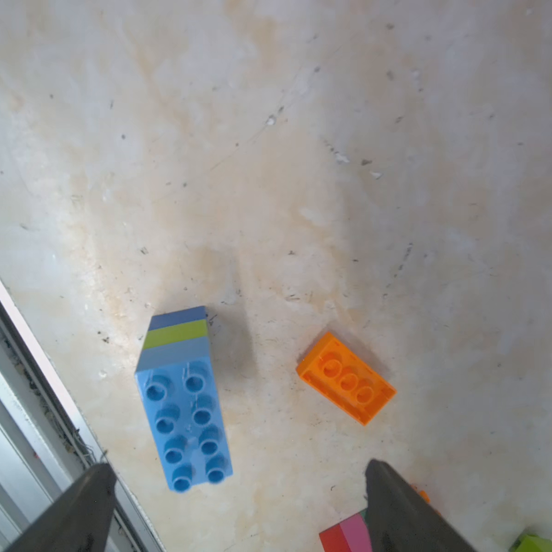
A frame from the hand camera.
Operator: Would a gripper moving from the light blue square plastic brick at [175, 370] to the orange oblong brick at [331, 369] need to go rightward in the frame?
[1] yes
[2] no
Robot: 1
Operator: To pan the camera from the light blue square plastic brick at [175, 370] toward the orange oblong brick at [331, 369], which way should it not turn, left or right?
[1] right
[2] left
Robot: 2
